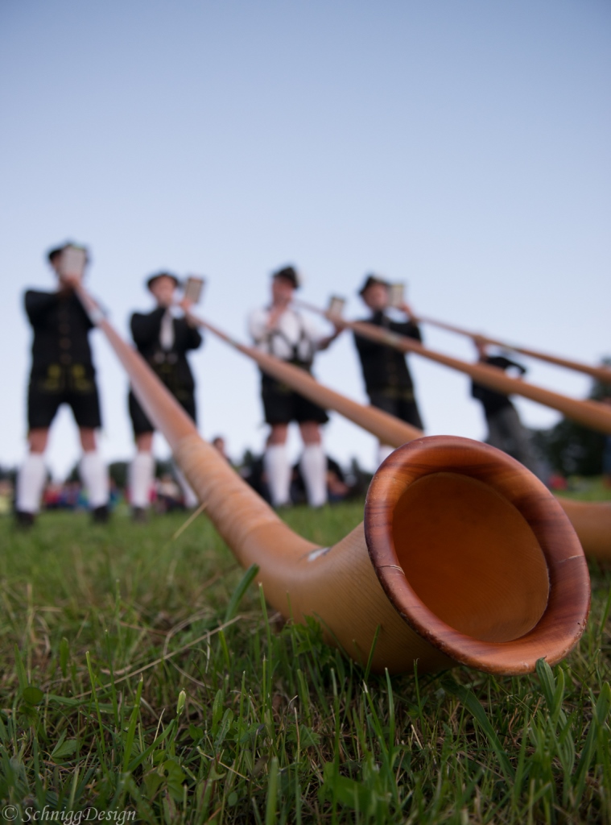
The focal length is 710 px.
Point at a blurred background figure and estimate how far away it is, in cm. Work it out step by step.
Location: (62, 384)
Endpoints: (32, 523), (64, 243)
Apparent size = sqrt((64 - 32)^2 + (523 - 243)^2) = 282 px
Real size ≈ 166.9 cm
Distance from the camera = focal length * real size / apparent size = 710 * 166.9 / 282 = 420.2 cm
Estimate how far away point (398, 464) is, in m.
1.512
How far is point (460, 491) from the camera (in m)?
1.618
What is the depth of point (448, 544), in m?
1.681
